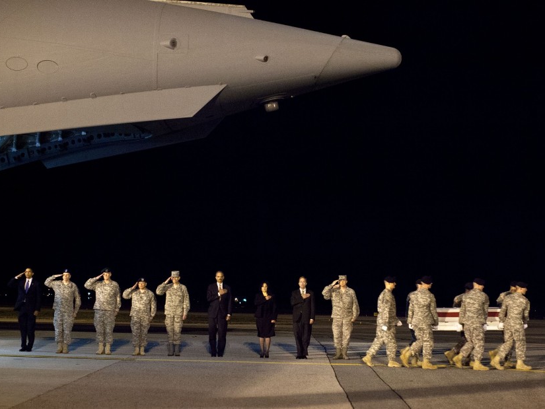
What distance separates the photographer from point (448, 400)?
9.93 metres

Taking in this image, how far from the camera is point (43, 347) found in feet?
53.2

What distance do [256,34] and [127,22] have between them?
1.82 meters

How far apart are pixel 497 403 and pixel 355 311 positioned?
5.39 meters

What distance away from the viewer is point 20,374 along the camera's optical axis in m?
11.6

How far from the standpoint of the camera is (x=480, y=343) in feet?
44.6

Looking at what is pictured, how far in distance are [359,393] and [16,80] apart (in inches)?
264

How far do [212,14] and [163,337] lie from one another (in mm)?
12013

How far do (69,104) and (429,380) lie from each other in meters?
7.48

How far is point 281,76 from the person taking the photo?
9.82 m

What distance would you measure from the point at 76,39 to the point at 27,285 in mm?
8109

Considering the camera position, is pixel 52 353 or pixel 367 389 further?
pixel 52 353

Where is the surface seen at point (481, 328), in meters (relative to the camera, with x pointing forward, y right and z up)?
(13.67, 4.20, -2.49)

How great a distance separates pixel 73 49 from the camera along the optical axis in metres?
9.22

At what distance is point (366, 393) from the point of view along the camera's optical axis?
10408 mm

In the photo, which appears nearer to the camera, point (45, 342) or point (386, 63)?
point (386, 63)

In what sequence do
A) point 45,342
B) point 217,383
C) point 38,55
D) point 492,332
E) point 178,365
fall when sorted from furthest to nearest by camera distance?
1. point 492,332
2. point 45,342
3. point 178,365
4. point 217,383
5. point 38,55

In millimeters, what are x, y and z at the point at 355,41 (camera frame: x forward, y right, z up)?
(9963, 1216, 2384)

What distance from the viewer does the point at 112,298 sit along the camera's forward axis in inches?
589

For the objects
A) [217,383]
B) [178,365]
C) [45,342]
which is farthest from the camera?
[45,342]

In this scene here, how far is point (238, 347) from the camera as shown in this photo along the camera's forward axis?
17.4 metres

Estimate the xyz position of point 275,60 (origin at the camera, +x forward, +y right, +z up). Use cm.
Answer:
(971, 4, 205)

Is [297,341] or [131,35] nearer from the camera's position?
[131,35]
